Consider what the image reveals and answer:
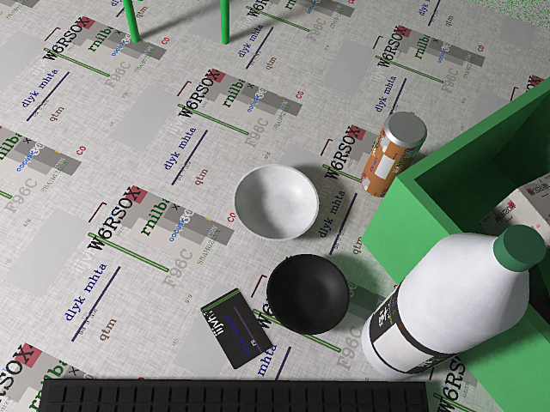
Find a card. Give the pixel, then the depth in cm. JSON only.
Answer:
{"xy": [236, 328], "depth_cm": 62.4}

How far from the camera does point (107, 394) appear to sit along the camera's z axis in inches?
22.21

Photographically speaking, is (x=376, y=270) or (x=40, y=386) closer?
(x=40, y=386)

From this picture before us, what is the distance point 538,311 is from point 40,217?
63.5 centimetres

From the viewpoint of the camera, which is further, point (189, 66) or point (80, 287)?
point (189, 66)

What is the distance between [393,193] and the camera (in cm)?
56.2

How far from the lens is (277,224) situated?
68.8cm

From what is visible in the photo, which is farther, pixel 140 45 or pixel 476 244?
pixel 140 45

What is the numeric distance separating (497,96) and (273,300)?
504 millimetres

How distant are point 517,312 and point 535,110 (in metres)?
0.355

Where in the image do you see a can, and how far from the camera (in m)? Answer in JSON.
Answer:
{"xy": [393, 151], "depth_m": 0.622}

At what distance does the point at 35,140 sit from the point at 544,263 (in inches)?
28.43

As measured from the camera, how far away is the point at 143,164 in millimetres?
720

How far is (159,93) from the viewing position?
0.778 meters

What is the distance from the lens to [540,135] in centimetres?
66.8

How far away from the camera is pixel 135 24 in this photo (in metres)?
0.790

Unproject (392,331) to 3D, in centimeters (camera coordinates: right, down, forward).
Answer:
(11.8, 12.6, 51.6)

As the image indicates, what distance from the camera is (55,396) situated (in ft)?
1.834

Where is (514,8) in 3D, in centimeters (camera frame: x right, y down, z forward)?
(41.9, -34.6, 89.8)
